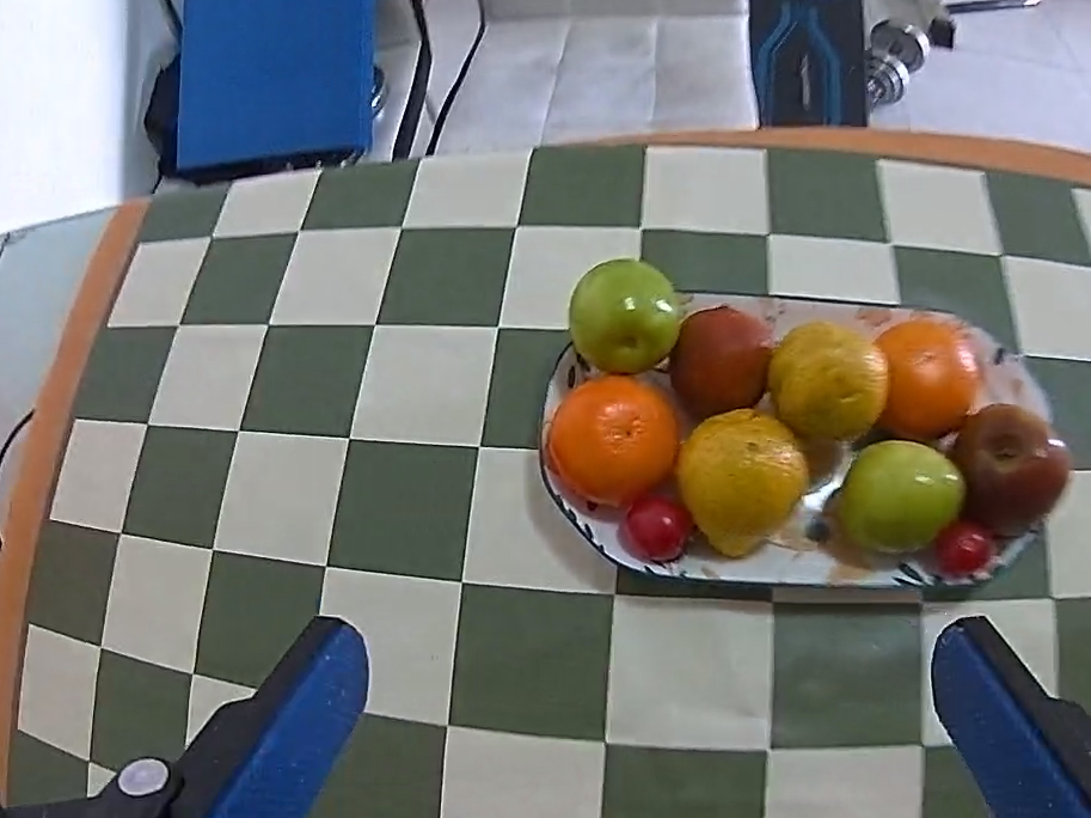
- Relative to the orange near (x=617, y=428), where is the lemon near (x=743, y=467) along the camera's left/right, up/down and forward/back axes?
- Right 5.6 centimeters; down 1.6 centimeters; back 1.7 centimeters
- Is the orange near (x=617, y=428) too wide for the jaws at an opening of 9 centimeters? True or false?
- False
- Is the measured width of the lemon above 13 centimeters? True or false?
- False
